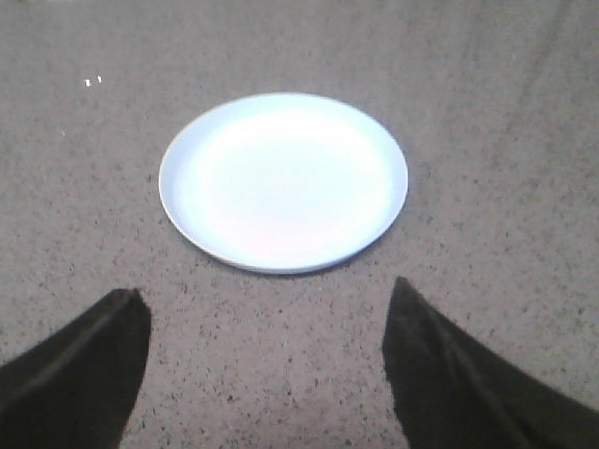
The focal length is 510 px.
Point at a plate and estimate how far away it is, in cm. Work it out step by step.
Pixel: (280, 182)
Edges: (159, 183), (407, 183)
Size in pixels = 407 - 159 = 248 px
True size ~ 18.3 cm
Depth = focal length * true size / size in pixels = 510 * 18.3 / 248 = 37.6 cm
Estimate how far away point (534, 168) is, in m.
0.395
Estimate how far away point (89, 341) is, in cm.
8.9
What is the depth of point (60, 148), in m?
0.438
